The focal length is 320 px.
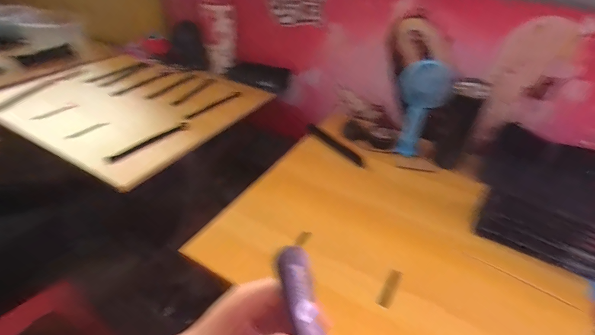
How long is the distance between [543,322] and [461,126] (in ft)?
1.294

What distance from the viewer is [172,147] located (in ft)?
2.518

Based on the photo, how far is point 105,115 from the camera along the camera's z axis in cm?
101.2

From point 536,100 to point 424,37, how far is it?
0.279 metres

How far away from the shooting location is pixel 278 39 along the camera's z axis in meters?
1.570

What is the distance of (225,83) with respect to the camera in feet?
3.294

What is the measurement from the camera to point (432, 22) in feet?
2.364

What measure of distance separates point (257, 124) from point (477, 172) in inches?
23.33

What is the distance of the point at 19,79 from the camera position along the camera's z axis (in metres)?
1.379

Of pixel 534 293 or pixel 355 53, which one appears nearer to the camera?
pixel 534 293

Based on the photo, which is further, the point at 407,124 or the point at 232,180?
the point at 232,180

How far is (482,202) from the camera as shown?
2.022ft

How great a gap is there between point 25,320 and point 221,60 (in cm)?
88.3

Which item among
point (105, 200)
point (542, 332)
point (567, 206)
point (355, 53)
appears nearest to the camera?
point (542, 332)

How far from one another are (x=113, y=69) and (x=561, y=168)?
4.277ft

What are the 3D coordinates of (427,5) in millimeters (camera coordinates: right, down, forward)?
(289, -360, 713)

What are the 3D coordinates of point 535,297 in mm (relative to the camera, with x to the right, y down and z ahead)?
(359, 195, 482)

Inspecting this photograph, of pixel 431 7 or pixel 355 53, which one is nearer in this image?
pixel 431 7

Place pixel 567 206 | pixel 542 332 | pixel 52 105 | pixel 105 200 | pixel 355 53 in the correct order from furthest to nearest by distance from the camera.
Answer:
pixel 52 105 → pixel 355 53 → pixel 105 200 → pixel 567 206 → pixel 542 332

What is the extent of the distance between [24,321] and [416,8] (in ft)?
3.879

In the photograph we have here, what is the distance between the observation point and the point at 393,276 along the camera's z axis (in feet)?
1.680

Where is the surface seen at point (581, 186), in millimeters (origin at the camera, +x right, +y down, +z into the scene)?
(573, 39, 645)

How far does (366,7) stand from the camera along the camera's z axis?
897 mm
